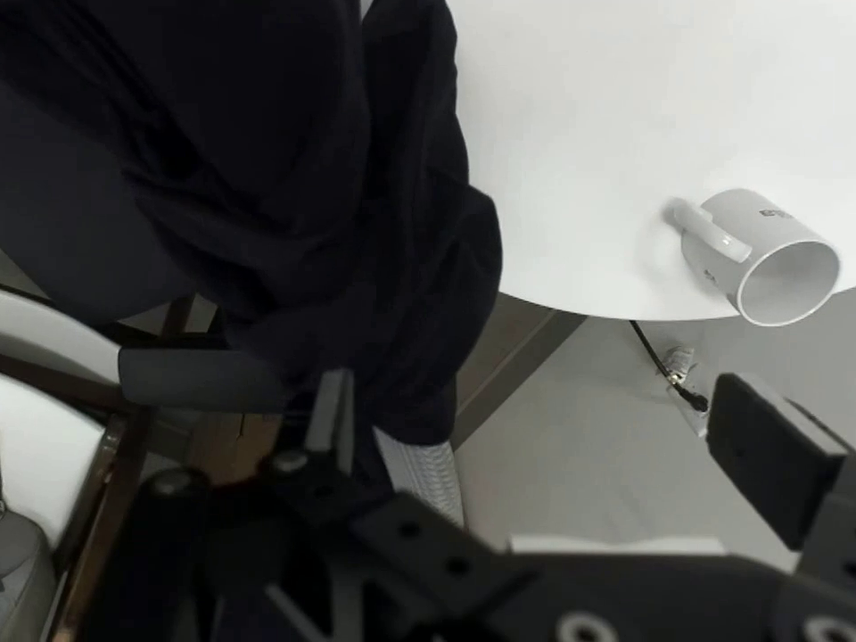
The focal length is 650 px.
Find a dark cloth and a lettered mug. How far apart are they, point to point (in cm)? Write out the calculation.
Dark cloth: at (267, 105), depth ≈ 16.8 cm
Lettered mug: at (755, 252), depth ≈ 48.2 cm
Gap in the image plane ≈ 29.3 cm
Depth gap = 48.2 - 16.8 = 31.4 cm
Total distance = sqrt(gap in the image plane^2 + depth gap^2) = sqrt(29.3^2 + 31.4^2) = 42.9 cm
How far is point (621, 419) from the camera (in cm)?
113.0
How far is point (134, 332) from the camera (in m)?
1.03
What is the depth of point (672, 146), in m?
0.53
